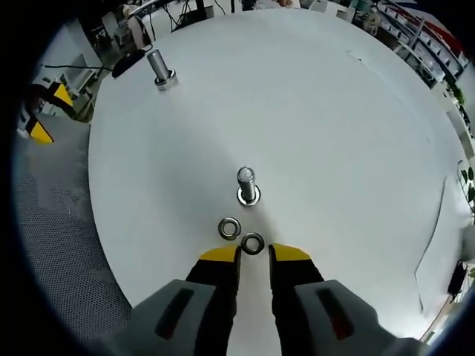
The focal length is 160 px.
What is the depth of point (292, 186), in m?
0.138
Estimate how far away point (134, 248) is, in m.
0.122
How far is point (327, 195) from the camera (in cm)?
13.4
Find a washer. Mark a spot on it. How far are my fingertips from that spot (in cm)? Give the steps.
Where the fingertips would meet: at (262, 240), depth ≈ 12.8 cm
Washer: at (253, 235), depth ≈ 12.6 cm
Ahead = object depth - fingertip depth = 12.6 - 12.8 = -0.2 cm
Right of the fingertips ≈ -0.8 cm
Down from the fingertips ≈ -0.6 cm
Total distance = sqrt(ahead^2 + right^2 + down^2) = sqrt((-0.2)^2 + (-0.8)^2 + (-0.6)^2) = 1.0 cm
